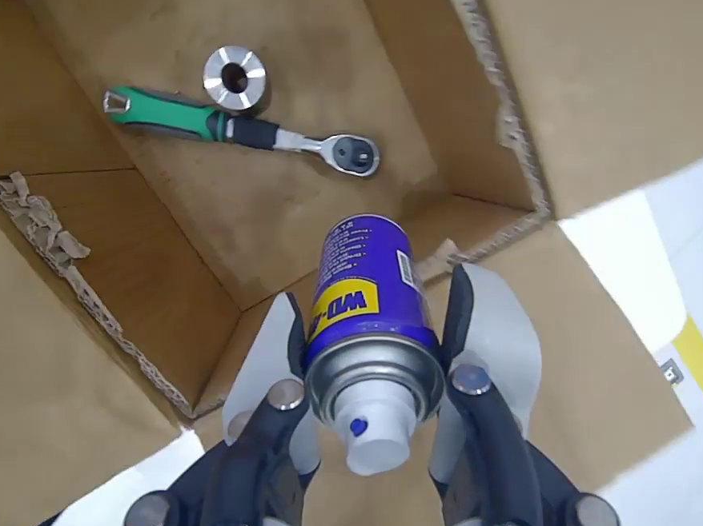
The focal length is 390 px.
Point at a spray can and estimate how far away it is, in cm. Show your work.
Location: (374, 374)
Edge pixels: (306, 361), (430, 326)
Size in pixels = sqrt((430 - 306)**2 + (361 - 326)**2) = 129 px
True size ~ 3.4 cm
Distance = focal length * true size / size in pixels = 390 * 3.4 / 129 = 10.3 cm
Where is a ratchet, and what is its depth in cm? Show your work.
Location: (167, 113)
Edge pixels: (102, 99), (378, 159)
Size in pixels = sqrt((378 - 102)**2 + (159 - 99)**2) = 282 px
True size ~ 20.5 cm
Distance = focal length * true size / size in pixels = 390 * 20.5 / 282 = 28.4 cm
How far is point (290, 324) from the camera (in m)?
0.11
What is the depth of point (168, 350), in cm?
22.8
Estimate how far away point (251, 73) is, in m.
0.26
